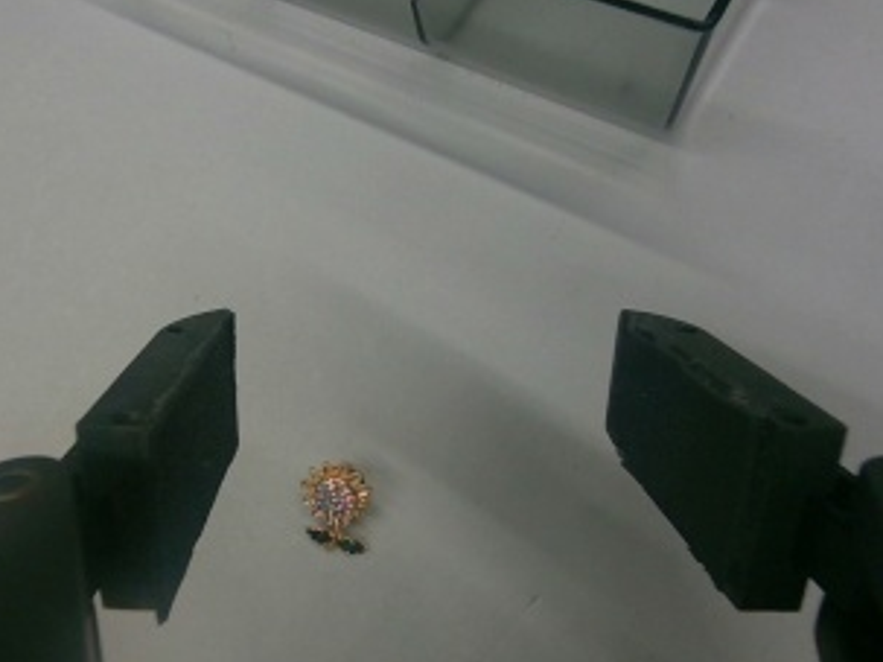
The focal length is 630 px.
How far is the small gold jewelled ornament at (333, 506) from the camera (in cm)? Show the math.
True span ≈ 1.8 cm
Opposite edges: (327, 546), (340, 462)
Span in the image = √((340 − 327)² + (546 − 462)²) = 85 px
Distance from the camera = focal length × true span / span in the image = 630 × 1.8 / 85 = 13.3 cm
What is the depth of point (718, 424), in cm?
7.3
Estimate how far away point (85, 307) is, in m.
0.173
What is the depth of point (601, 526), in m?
0.127
